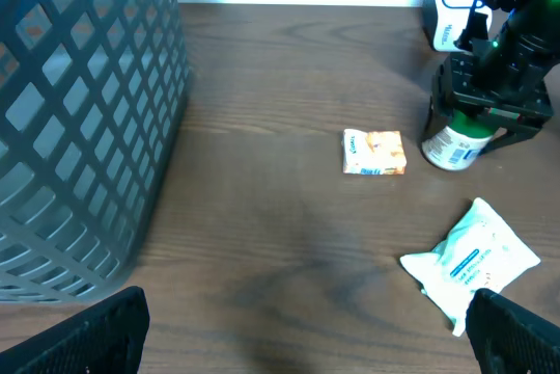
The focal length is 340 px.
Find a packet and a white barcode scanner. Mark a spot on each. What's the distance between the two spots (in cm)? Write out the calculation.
Packet: pixel (481, 258), depth ≈ 32.8 cm
White barcode scanner: pixel (449, 16), depth ≈ 52.0 cm
Difference across the image ≈ 34.0 cm
Depth difference = 52.0 - 32.8 = 19.2 cm
Distance = √(difference across the image² + depth difference²) = √(34.0² + 19.2²) = 39.0 cm
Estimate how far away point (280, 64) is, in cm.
53.5
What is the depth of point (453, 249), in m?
0.33
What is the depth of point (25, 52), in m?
0.17
